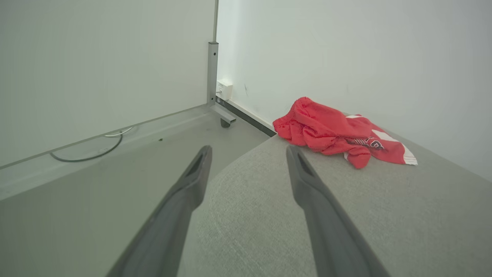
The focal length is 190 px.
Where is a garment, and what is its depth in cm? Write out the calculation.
Position in the image: (315, 126)
Opposite edges: (286, 114), (417, 163)
Apparent size = √((417 - 286)² + (163 - 114)²) = 140 px
Actual size ≈ 26.5 cm
Depth = focal length · actual size / apparent size = 190 · 26.5 / 140 = 36.0 cm
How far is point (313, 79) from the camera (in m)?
0.72
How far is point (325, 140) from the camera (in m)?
0.33
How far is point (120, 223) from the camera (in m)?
0.50
